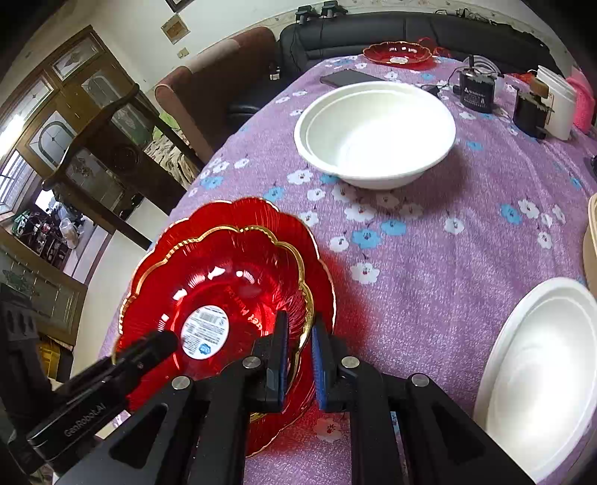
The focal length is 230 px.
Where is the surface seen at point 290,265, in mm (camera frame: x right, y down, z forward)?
(-3, 5, 147)

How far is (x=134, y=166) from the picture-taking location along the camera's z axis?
545mm

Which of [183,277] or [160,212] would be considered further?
[160,212]

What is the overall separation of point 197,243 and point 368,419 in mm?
176

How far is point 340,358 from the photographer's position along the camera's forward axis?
8.1 cm

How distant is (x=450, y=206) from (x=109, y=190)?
10.681 ft

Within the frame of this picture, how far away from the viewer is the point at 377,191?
0.647ft

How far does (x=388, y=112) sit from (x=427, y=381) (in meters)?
0.250

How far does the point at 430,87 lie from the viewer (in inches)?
9.09

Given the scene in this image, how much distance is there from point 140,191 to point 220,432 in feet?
2.469

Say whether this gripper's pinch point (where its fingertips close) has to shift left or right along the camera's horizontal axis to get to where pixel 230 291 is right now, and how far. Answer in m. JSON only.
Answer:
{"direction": "left", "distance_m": 0.052}

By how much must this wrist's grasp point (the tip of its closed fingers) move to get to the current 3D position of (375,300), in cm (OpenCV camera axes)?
(5.7, -0.6, 2.5)

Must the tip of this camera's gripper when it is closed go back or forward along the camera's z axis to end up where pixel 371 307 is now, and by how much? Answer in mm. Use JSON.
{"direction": "forward", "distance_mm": 24}

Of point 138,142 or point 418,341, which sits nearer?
point 418,341

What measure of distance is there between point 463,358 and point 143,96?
3582 millimetres

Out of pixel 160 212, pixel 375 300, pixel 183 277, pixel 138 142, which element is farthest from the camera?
pixel 138 142

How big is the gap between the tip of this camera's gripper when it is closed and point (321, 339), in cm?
3.9

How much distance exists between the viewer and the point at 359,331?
0.489 ft

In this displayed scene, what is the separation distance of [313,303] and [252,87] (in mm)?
1502

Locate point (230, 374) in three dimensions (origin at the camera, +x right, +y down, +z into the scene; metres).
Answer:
(-0.023, 0.040, 0.070)

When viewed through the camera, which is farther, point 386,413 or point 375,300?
point 375,300

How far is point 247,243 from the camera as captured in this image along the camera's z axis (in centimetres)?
17.3

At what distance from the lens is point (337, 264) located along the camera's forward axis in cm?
17.7

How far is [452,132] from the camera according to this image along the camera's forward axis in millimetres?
130

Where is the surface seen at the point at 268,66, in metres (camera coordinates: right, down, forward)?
(-0.183, -1.317, 1.168)

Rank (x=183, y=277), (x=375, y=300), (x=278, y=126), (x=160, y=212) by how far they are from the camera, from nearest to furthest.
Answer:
(x=375, y=300) < (x=183, y=277) < (x=278, y=126) < (x=160, y=212)

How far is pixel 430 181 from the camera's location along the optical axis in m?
0.182
